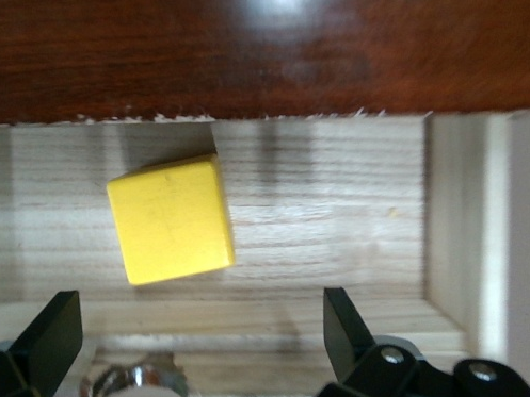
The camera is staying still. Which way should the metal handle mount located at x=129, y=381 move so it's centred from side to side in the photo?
Right.

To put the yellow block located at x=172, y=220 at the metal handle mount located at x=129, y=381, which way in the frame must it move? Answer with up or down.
Down.

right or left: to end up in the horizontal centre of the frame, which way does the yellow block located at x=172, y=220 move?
Right.

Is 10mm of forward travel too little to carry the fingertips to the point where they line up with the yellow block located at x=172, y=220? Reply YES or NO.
YES.

